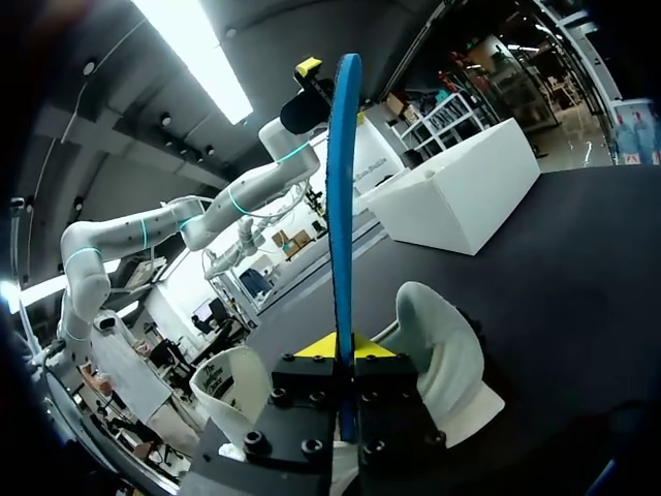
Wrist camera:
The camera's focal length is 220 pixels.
Give the depth of the spot at [427, 79] relative to the camera. In centimeters, please. Number only. Answer: 230.3
Give the depth of the spot at [428, 180] relative to the camera. In centimeters, please. Number only. Answer: 28.0
Give the depth of the spot at [428, 267] relative to the camera. In centimeters, please. Number only. Answer: 37.9
Give the depth of the spot at [362, 239] relative to the camera. In centimeters, please. Number only. Answer: 110.7
Give the depth of the spot at [400, 181] relative to the camera. In centimeters, please. Number only. Answer: 64.4
